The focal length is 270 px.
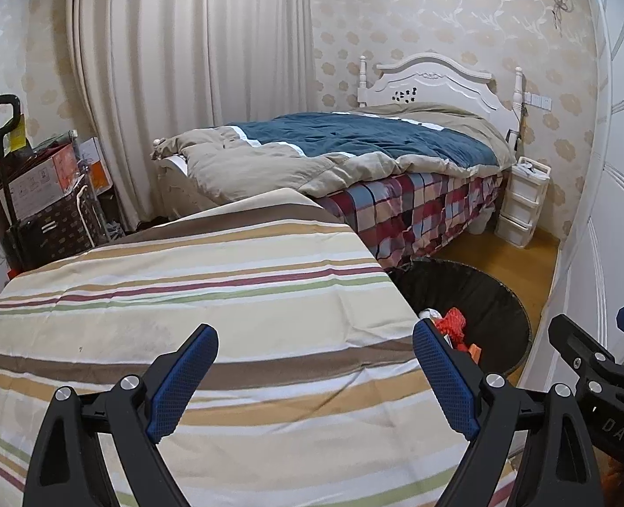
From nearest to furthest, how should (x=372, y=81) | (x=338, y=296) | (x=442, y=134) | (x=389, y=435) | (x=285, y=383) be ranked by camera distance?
1. (x=389, y=435)
2. (x=285, y=383)
3. (x=338, y=296)
4. (x=442, y=134)
5. (x=372, y=81)

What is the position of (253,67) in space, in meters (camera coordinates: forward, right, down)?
(1.818, -0.481, -1.528)

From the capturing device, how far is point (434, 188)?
2.830ft

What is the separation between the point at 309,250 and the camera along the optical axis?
1.253 feet

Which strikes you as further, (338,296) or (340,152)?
(340,152)

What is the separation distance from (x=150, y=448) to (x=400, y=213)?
80.0cm

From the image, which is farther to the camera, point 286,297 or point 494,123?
point 494,123

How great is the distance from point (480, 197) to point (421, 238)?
0.671 m

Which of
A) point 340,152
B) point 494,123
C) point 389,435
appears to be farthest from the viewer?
point 494,123

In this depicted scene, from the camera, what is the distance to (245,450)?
16.2 centimetres

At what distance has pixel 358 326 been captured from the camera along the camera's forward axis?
0.262 meters

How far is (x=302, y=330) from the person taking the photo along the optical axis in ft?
0.868

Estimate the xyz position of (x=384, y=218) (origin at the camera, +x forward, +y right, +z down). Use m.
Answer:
(0.714, 0.195, -0.094)

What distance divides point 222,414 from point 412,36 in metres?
2.728

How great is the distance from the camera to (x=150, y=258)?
374 mm

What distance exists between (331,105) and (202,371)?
2.898m

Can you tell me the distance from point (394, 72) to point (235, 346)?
260.3 cm

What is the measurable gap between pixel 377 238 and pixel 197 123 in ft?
5.705

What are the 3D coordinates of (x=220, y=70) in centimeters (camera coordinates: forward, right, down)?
(162.4, -69.4, -137.6)

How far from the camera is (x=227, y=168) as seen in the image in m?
0.629

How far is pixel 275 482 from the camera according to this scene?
0.461ft

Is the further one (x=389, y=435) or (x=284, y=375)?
(x=284, y=375)

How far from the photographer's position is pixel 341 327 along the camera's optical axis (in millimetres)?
263
